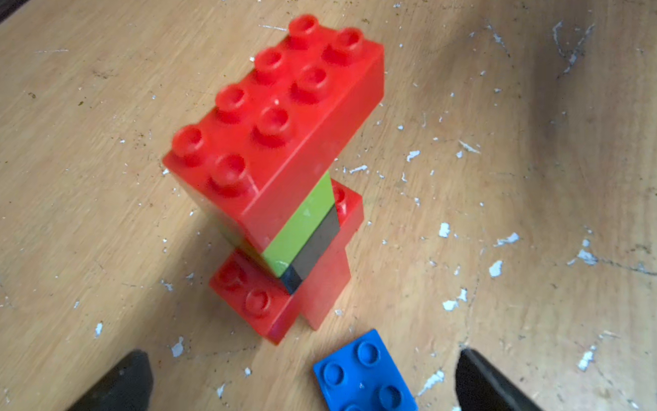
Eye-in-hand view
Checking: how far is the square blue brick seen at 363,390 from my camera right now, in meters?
Approx. 0.143 m.

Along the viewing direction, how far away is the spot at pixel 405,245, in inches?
Approx. 7.4 in.

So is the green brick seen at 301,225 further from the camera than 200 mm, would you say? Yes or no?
No.

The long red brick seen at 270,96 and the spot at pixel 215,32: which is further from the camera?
The spot at pixel 215,32.

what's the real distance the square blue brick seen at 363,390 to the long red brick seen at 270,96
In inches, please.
Approx. 4.6 in.

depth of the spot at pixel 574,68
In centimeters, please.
Approx. 23.6 cm.

